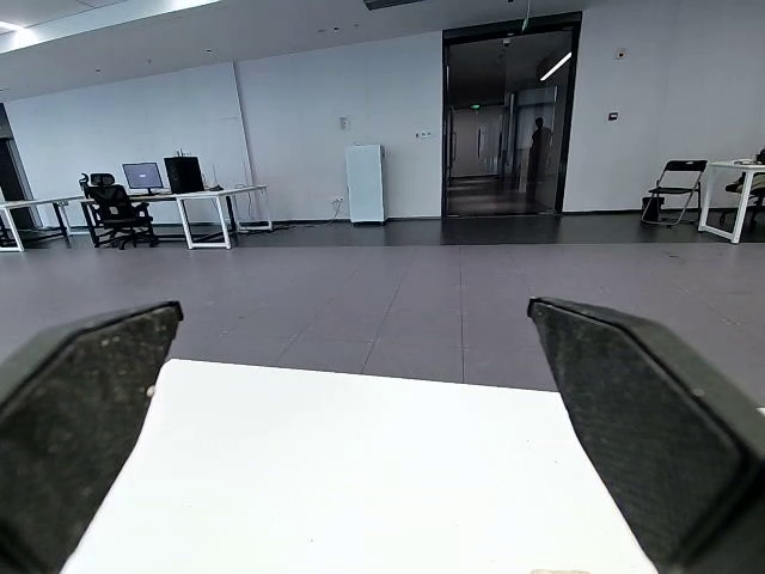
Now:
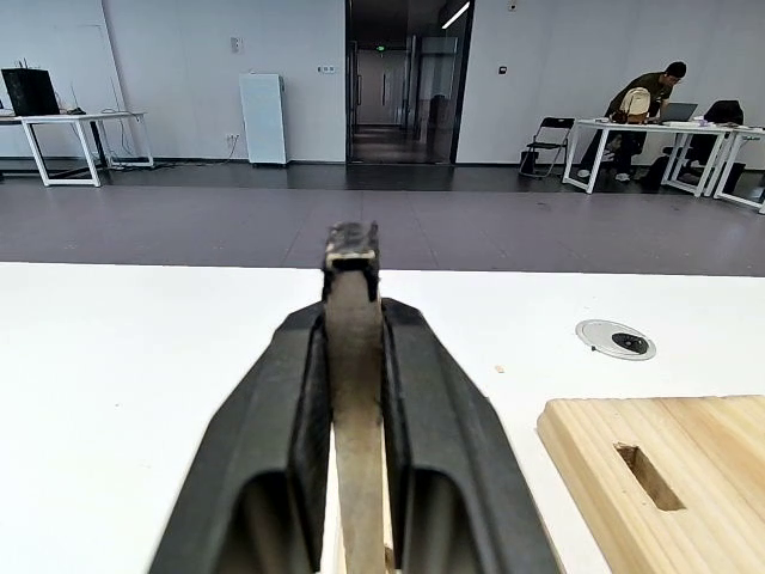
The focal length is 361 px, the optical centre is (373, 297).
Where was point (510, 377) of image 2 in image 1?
hidden
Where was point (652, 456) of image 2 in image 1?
out of view
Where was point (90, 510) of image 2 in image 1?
out of view
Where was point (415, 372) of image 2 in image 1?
on the gripper
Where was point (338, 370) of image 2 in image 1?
moved
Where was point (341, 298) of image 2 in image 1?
moved
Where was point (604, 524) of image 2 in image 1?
out of view
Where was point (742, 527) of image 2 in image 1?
out of view
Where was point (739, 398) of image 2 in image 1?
out of view
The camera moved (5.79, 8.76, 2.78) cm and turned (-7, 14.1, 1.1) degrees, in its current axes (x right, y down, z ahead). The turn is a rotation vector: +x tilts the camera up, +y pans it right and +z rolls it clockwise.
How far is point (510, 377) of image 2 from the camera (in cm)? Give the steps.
Same point in image 1: hidden, so can't triangulate
Depth by eye ~ 27.9 cm
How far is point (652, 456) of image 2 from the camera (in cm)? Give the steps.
Same point in image 1: out of view, so can't triangulate
Depth by eye ~ 18.2 cm
